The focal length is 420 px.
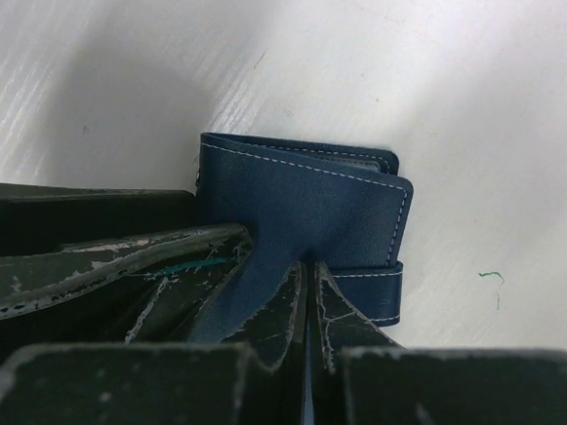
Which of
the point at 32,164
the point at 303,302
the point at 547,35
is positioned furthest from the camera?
the point at 32,164

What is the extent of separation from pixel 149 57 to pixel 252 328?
0.12 m

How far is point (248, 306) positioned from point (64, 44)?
117 mm

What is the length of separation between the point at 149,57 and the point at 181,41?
1.3 centimetres

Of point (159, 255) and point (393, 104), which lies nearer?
point (159, 255)

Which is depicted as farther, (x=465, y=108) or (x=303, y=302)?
(x=465, y=108)

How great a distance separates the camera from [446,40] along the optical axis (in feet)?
0.49

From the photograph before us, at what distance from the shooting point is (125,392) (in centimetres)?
3.3

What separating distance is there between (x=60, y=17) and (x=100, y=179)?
5.9cm

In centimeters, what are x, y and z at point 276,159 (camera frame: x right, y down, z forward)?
(-0.2, -1.8, 14.9)

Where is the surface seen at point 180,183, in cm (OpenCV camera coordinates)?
(-4.0, -1.1, 16.6)

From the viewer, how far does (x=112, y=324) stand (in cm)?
11.1

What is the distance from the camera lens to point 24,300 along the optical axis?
81 millimetres

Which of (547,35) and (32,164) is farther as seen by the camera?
(32,164)

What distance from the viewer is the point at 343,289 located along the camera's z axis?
154mm

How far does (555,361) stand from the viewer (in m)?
0.03

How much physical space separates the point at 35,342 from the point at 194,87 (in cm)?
10.1

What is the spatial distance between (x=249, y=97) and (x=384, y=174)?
57 mm

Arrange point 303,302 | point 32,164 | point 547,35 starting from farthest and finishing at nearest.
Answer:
point 32,164, point 547,35, point 303,302

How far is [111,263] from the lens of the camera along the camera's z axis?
0.10 m

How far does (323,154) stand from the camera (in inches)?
6.25

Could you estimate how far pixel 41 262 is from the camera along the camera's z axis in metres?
0.09

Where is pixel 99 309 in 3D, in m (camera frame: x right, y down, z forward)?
(-0.045, 0.024, 0.106)
